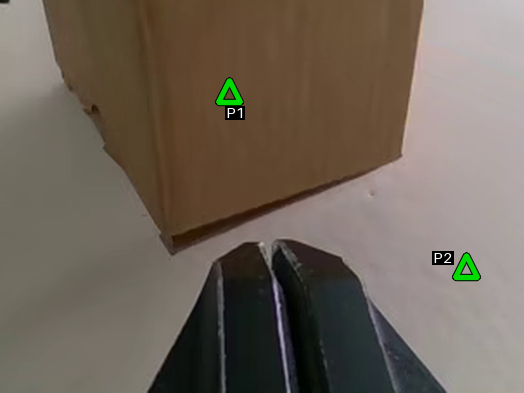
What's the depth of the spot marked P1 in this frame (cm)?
16.1 centimetres.
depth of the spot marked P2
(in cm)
18.6 centimetres.
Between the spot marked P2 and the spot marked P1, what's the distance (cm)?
8.0 centimetres.
